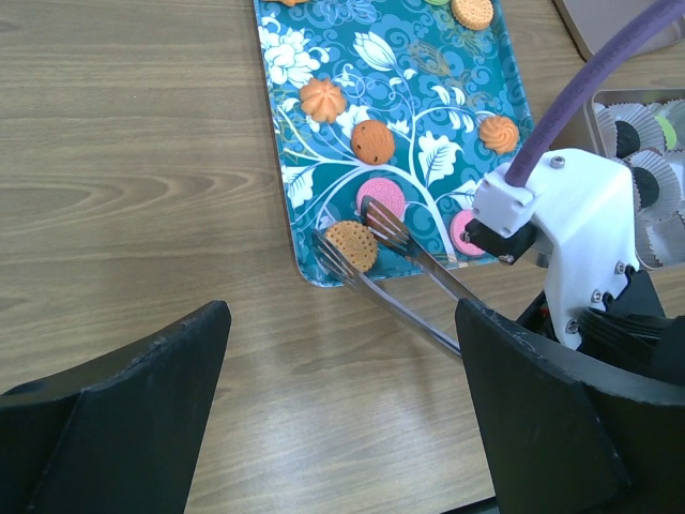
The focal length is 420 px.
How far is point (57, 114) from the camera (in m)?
0.32
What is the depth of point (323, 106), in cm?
36.9
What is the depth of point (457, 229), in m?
0.38
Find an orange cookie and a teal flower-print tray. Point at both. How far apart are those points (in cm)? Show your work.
Orange cookie: at (371, 138), depth ≈ 37.7 cm
Teal flower-print tray: at (426, 75), depth ≈ 41.6 cm
Difference across the image ≈ 9.4 cm
Depth difference = 41.6 − 37.7 = 3.9 cm
Straight-line distance = √(difference across the image² + depth difference²) = √(9.4² + 3.9²) = 10.2 cm
